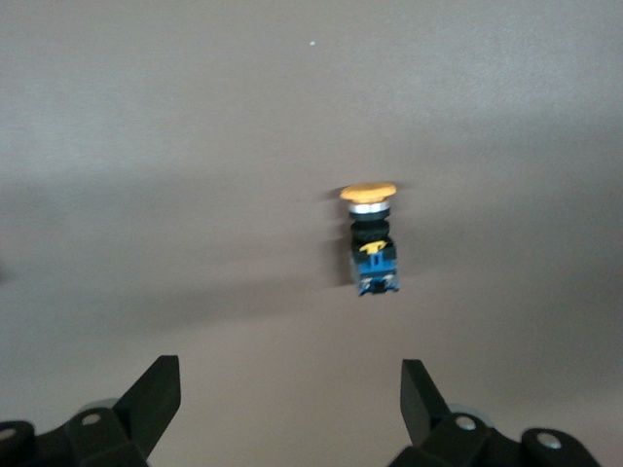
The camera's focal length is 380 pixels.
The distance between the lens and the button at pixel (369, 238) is 26.5 centimeters.
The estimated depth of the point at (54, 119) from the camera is 26.1 centimeters.
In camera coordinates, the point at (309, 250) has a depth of 29.5 centimeters.
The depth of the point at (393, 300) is 31.0 centimeters.
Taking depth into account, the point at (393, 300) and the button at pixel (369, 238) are 7.2 centimeters apart.
